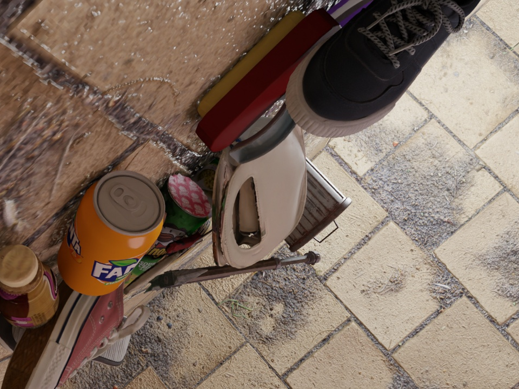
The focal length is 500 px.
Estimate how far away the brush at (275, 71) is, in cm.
49.9
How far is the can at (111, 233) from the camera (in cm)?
49.7
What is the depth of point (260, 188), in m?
0.63
